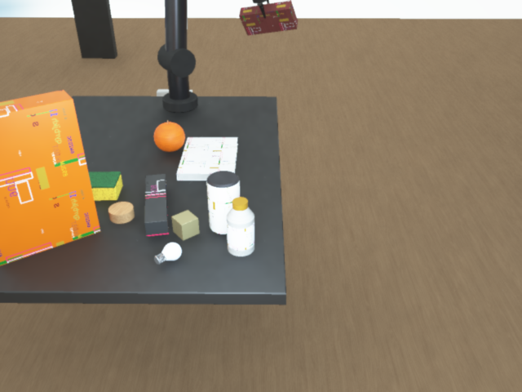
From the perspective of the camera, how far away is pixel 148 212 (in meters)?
1.057

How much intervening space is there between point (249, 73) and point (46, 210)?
3.011 m

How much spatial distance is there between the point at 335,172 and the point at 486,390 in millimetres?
1301

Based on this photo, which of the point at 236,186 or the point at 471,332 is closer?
the point at 236,186

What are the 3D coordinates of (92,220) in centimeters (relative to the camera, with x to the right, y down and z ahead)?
(-34.9, 5.0, 103.7)

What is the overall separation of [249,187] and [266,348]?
61.7 centimetres

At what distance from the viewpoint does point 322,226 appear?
6.981 ft

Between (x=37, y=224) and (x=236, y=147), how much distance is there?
591mm

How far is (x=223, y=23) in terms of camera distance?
202.87 inches

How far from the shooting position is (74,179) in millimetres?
974

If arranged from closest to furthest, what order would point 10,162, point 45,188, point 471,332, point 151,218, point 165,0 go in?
point 10,162
point 45,188
point 151,218
point 165,0
point 471,332

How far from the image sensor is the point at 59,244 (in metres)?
1.017

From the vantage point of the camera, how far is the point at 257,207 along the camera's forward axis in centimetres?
114.1

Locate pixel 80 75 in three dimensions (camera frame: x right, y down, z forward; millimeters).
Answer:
(-1361, -906, 3772)

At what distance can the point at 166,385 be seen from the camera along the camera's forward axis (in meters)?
1.460

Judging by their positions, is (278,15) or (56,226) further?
(278,15)

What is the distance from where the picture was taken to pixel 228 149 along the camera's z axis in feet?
4.395
